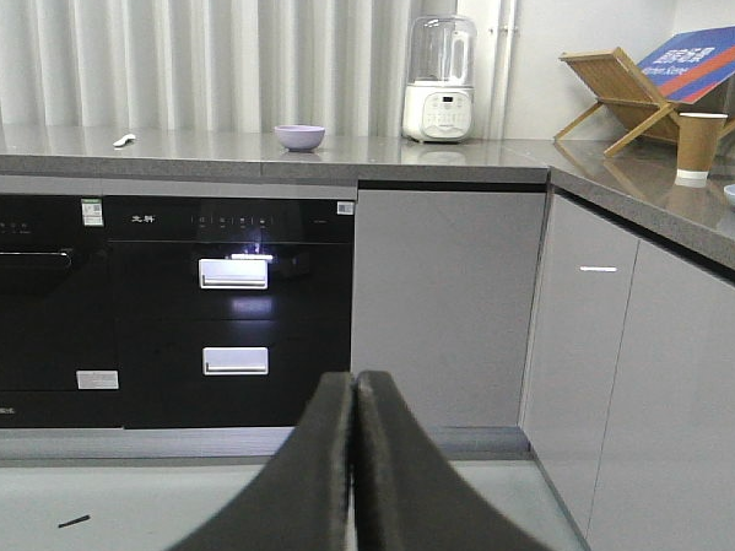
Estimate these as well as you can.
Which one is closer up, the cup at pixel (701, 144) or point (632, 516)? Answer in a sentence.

That would be point (632, 516).

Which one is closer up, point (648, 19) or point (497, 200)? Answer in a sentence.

That would be point (497, 200).

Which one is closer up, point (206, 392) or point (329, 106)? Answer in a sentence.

That would be point (206, 392).

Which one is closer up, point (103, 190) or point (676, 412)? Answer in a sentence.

That would be point (676, 412).

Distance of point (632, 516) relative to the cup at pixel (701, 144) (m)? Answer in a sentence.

It comes to 0.76 m.

